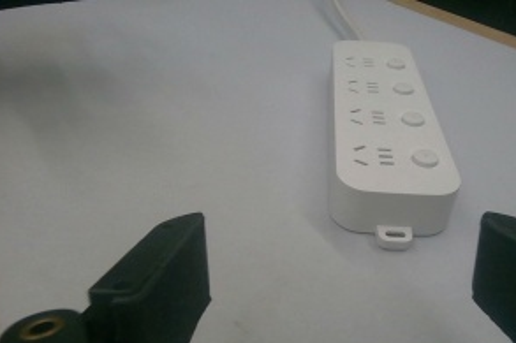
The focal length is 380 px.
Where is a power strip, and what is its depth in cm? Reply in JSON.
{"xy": [395, 180], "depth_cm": 19.8}
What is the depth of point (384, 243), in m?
0.201
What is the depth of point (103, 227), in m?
0.207
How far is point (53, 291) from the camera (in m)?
0.177
